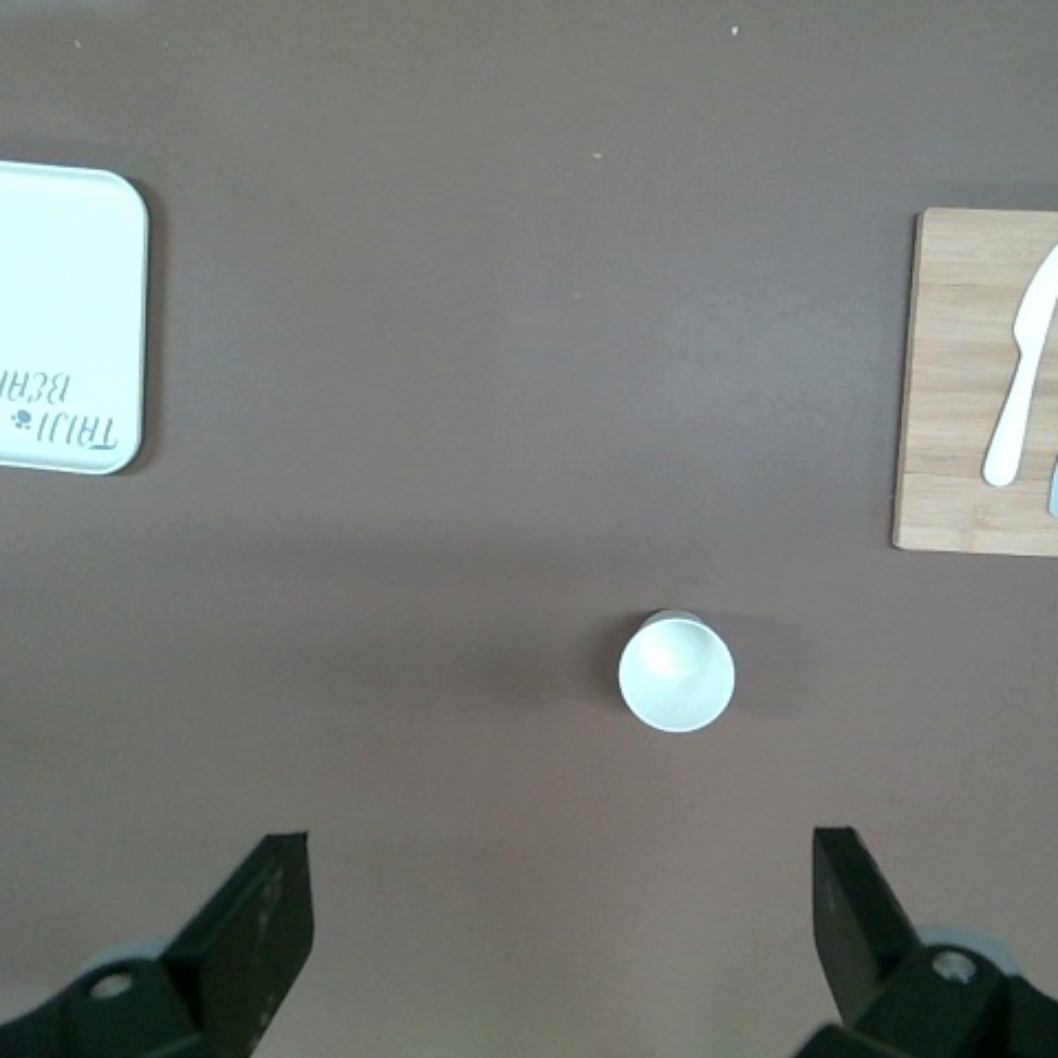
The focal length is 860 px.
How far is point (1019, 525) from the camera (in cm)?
60.8
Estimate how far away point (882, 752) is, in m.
0.640
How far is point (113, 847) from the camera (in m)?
0.678
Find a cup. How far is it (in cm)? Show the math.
Pixel: (679, 666)
Opposite edges: (635, 634), (716, 715)
Apparent size = sqrt((716 - 635)^2 + (715 - 634)^2) = 115 px
Physical size ≈ 7.5 cm
Distance from the camera = focal length * physical size / apparent size = 860 * 7.5 / 115 = 56.1 cm
